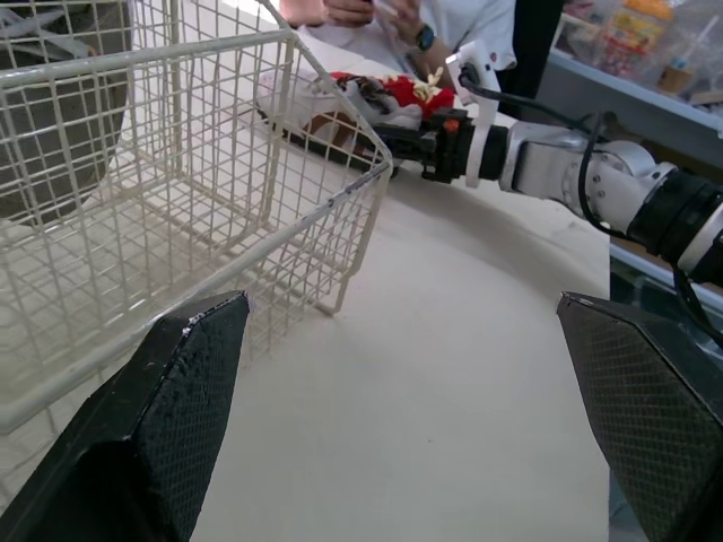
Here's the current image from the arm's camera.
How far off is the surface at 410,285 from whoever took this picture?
around 32.3 cm

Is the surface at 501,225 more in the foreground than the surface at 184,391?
no

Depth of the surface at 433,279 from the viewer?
around 33.5 cm

